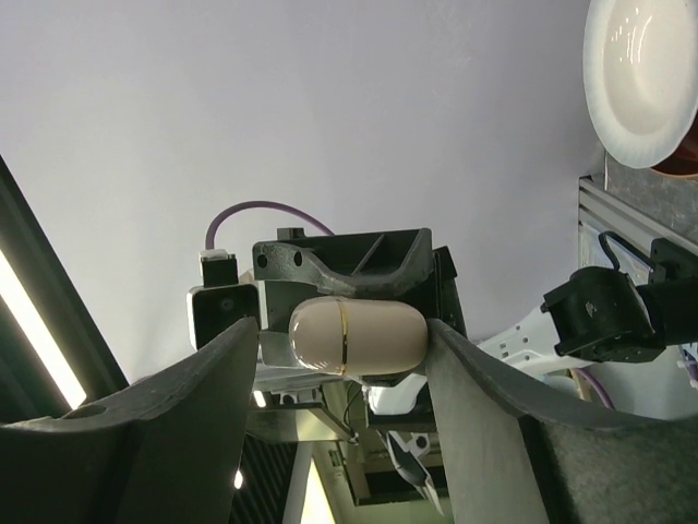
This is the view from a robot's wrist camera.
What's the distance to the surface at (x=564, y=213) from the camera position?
0.699m.
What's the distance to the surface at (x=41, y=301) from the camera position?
2.134m.
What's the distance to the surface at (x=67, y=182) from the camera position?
0.720m.
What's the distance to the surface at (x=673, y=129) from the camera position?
0.375m.
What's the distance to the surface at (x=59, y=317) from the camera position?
2.233m.
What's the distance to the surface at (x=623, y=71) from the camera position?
0.455m.
